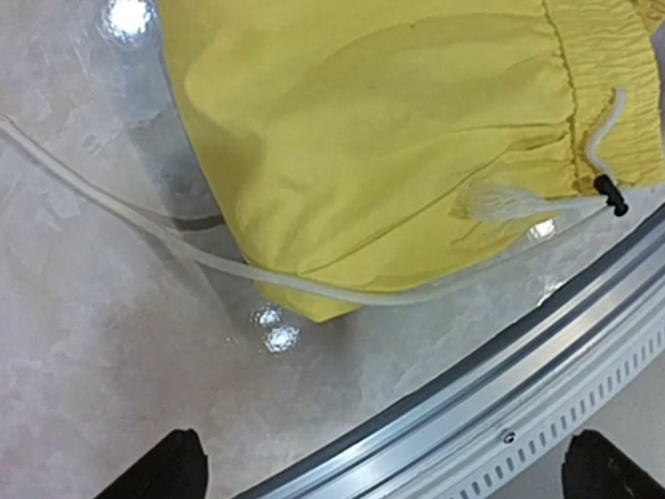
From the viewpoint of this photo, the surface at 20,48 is 20.3 cm away.
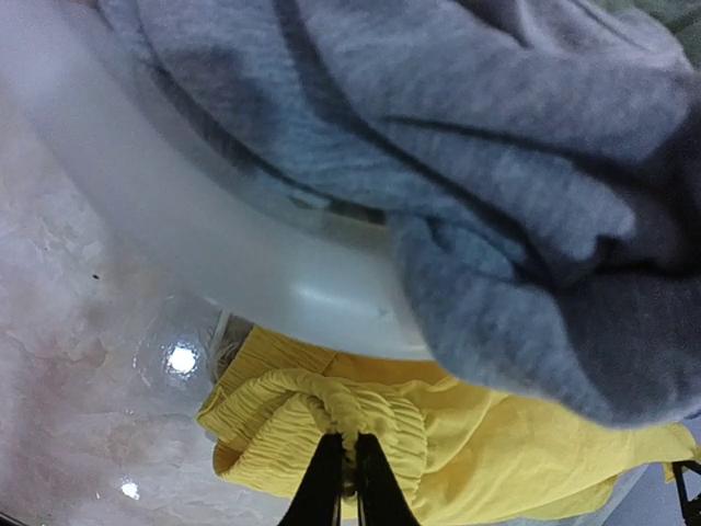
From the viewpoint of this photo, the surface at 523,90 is 3.8 cm away.
